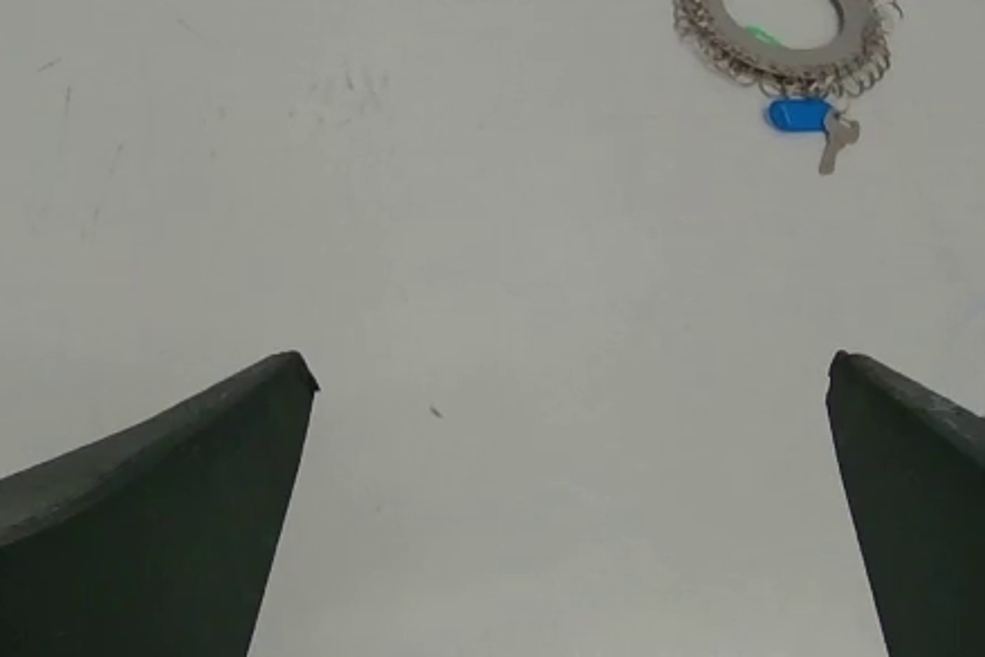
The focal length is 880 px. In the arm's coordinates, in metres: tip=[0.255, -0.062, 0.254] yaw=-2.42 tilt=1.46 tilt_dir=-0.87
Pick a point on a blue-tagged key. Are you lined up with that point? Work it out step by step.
Blue-tagged key: at (790, 115)
Spot straight below the gripper: (476, 638)
Error right in the image ≈ 0.173 m
Error up in the image ≈ 0.304 m
Image right, in the arm's axes = (cos(yaw), sin(yaw)) = (cos(-2.42), sin(-2.42)) = (-0.751, -0.661)
Image up, in the arm's axes = (-sin(yaw), cos(yaw)) = (0.661, -0.751)
Move = error right * image right + error up * image up = 0.173 * (-0.751, -0.661) + 0.304 * (0.661, -0.751) = (0.071, -0.343) m
Target = tip + move = (0.255, -0.062) + (0.071, -0.343) = (0.326, -0.405) m
Distance to move = sqrt(0.071^2 + (-0.343)^2) = 0.350 m
Lined up (within 0.02 m)? 0.350 >= 0.02, so no
